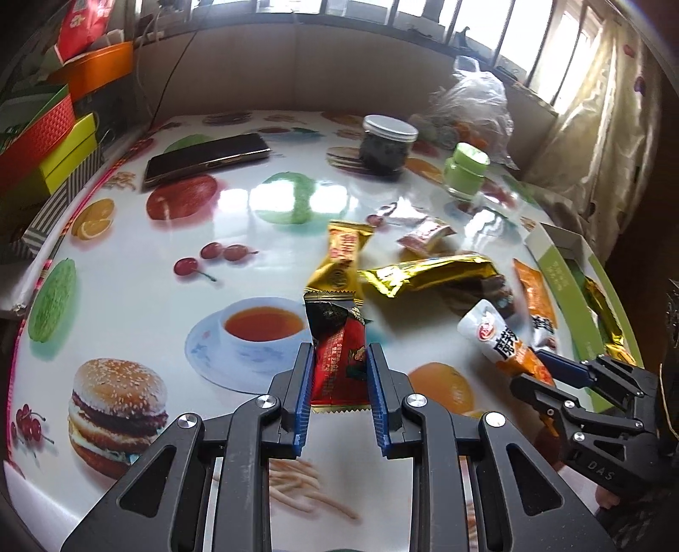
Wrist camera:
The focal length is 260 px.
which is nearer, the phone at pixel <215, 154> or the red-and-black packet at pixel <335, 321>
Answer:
The red-and-black packet
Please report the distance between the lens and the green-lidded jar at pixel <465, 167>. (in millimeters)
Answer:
276mm
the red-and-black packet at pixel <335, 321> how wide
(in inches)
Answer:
0.9in
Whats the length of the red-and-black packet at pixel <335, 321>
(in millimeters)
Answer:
54mm
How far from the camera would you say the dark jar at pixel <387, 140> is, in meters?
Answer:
0.277m
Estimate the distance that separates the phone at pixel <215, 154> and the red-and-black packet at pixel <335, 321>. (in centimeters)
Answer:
27.4cm
